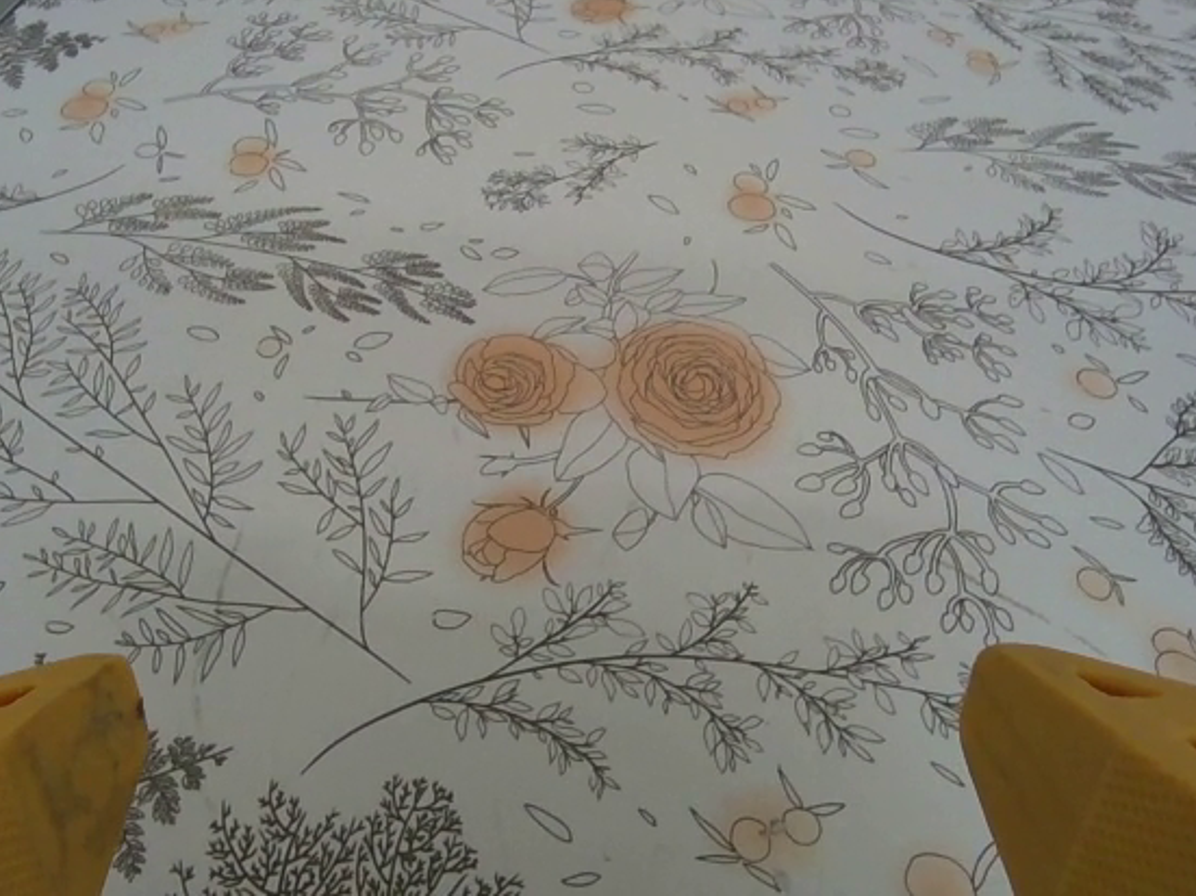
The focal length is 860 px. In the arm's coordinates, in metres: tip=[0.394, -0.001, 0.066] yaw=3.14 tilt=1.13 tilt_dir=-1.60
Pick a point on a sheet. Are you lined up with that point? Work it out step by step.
Sheet: at (539, 326)
Where the gripper would land if lowered straight down: (532, 818)
Gap right in the image ≈ 0.002 m
Gap up in the image ≈ 0.108 m
Image right, in the arm's axes = (cos(yaw), sin(yaw)) = (cos(3.14), sin(3.14)) = (-1.000, 0.002)
Image up, in the arm's axes = (-sin(yaw), cos(yaw)) = (-0.002, -1.000)
Move = gap right * image right + gap up * image up = 0.002 * (-1.000, 0.002) + 0.108 * (-0.002, -1.000) = (-0.002, -0.108) m
Target = tip + move = (0.394, -0.001) + (-0.002, -0.108) = (0.392, -0.109) m
Length of the move = sqrt((-0.002)^2 + (-0.108)^2) = 0.108 m
Lined up (within 0.02 m)? 0.108 >= 0.02, so no
